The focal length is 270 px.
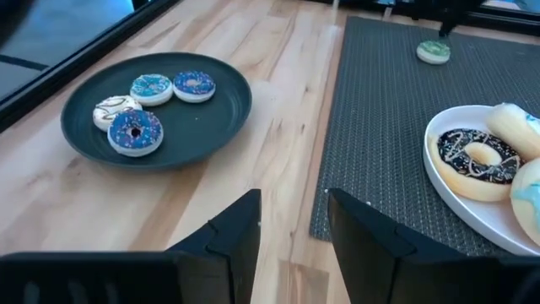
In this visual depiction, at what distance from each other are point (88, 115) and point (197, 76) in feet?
0.411

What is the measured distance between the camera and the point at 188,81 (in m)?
0.326

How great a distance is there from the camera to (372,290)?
0.069 meters

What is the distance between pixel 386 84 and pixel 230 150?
24.6cm

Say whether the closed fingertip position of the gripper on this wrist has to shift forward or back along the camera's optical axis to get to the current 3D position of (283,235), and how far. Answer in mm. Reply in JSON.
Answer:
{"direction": "forward", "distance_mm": 117}

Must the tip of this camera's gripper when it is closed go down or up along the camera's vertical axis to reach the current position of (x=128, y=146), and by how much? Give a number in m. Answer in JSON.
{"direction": "up", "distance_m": 0.027}

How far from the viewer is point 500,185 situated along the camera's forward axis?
235 millimetres

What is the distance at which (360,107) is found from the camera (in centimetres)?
34.7

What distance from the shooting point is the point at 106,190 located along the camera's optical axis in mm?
246

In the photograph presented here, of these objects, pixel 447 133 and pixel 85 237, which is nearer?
pixel 85 237

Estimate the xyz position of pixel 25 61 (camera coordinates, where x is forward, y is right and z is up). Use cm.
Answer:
(165.7, -150.9, 57.8)

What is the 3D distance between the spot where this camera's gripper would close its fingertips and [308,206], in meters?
0.141

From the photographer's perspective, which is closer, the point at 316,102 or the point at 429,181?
the point at 429,181

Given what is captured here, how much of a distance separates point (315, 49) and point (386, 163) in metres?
0.247

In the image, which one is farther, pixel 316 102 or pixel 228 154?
pixel 316 102

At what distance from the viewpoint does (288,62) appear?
0.415m

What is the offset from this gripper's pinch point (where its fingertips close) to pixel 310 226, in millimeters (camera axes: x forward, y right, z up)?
(123, 22, -42)

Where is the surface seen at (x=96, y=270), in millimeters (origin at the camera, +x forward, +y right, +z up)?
(34, -22, -15)

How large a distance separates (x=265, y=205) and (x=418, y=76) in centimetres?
32.1

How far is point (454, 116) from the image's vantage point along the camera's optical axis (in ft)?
1.046

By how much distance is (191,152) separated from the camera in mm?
274

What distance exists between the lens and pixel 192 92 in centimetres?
31.6

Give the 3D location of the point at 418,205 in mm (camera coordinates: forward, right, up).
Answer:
(252, 136, -46)

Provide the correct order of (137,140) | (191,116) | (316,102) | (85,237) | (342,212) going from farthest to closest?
(316,102)
(191,116)
(137,140)
(85,237)
(342,212)

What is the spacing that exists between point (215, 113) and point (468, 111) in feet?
0.996

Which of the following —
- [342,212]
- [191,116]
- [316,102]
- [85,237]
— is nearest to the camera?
[342,212]

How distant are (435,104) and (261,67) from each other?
0.244m
